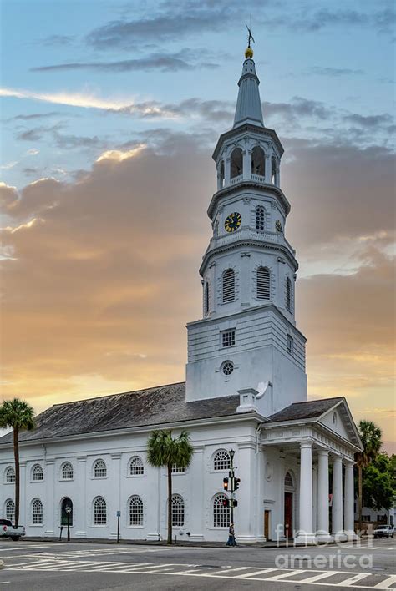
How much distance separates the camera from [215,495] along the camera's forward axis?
45.9 metres

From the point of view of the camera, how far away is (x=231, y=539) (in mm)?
40219

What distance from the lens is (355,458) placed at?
7188 centimetres

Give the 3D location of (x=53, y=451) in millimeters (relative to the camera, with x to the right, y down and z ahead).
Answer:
(-12013, 12913, 57031)

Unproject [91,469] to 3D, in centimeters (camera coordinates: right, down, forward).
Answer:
(-838, 1371, 5416)

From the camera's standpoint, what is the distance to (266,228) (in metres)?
54.0

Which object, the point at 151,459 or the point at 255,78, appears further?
the point at 255,78

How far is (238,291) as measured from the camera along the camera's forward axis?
52.0 metres

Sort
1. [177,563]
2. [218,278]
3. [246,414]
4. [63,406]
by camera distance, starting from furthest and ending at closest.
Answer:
[63,406] → [218,278] → [246,414] → [177,563]

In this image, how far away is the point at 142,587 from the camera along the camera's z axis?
679 inches

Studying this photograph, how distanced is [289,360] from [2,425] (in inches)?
941

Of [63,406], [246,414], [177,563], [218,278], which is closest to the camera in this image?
[177,563]

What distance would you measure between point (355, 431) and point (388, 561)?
99.5ft

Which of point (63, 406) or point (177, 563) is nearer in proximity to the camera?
point (177, 563)

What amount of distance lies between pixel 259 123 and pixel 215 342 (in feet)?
60.4

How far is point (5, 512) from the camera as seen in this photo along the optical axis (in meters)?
60.1

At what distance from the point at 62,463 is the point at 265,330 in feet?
68.5

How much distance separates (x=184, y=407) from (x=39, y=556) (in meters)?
23.4

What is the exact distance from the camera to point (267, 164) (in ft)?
181

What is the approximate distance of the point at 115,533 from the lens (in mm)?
51000

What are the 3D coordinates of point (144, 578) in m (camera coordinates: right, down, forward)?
(-1.50, 8.01, 19.42)

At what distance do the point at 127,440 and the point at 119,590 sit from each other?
35828mm

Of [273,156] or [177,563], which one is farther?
[273,156]
